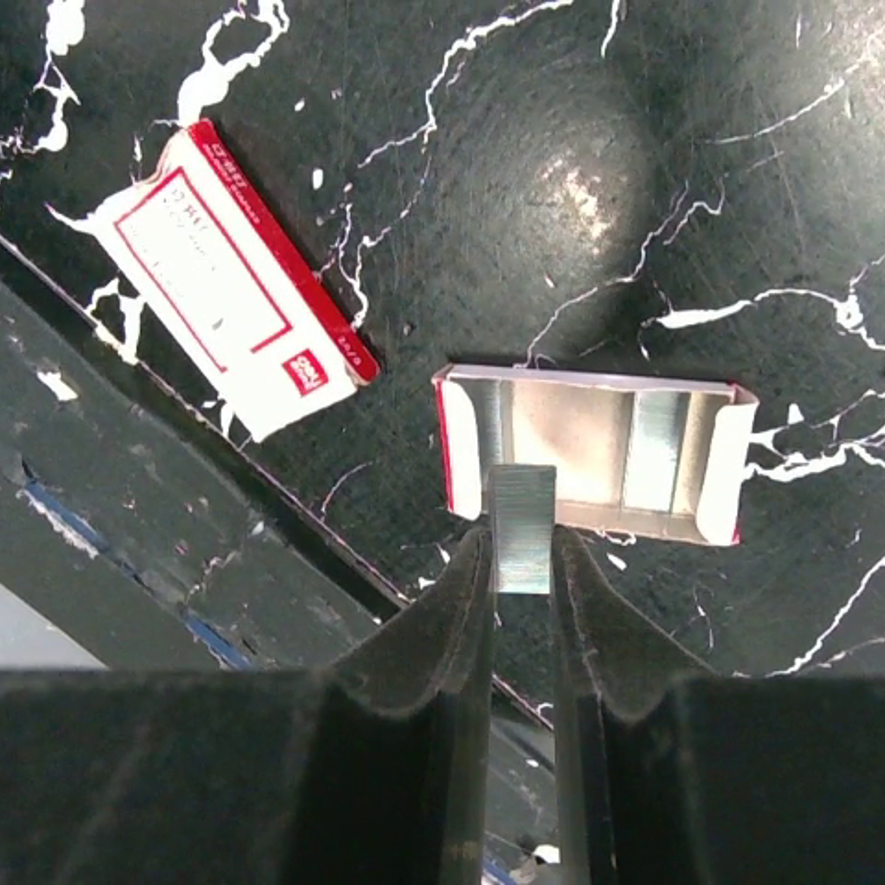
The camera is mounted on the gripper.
Q1. How distant is the red-and-white box sleeve at (229,279) from the open red-and-white tray at (590,450)? Use a full sentence.
A1. The real-world distance between the open red-and-white tray at (590,450) and the red-and-white box sleeve at (229,279) is approximately 95 mm.

Q2. From the image, estimate how long the red-and-white box sleeve at (229,279) really is. Use a full sentence.
A2. The real-world length of the red-and-white box sleeve at (229,279) comes to approximately 64 mm.

